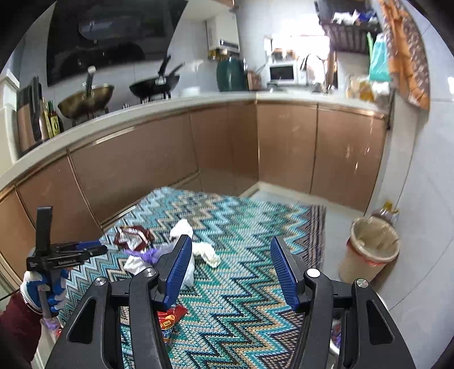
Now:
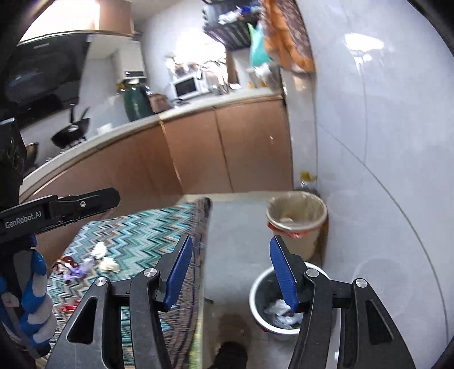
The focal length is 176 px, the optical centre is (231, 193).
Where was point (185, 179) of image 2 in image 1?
[264, 166]
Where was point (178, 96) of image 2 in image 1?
[272, 80]
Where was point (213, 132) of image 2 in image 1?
[310, 129]
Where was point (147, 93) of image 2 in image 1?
[244, 68]
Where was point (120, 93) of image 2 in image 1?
[211, 60]
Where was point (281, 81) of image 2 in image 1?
[391, 104]
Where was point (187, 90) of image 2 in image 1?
[281, 76]
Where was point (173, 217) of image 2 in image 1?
[285, 217]
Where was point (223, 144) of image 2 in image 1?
[317, 144]
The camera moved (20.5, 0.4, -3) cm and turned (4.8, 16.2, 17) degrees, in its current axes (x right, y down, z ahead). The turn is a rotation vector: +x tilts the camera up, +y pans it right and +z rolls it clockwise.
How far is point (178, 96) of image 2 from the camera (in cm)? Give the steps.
In image 1: (272, 80)
Lens distortion: too large to triangulate
Depth by eye ≈ 156.5 cm
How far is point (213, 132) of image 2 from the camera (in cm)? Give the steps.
In image 1: (310, 129)
Lens distortion: too large to triangulate
Depth by eye ≈ 114.2 cm
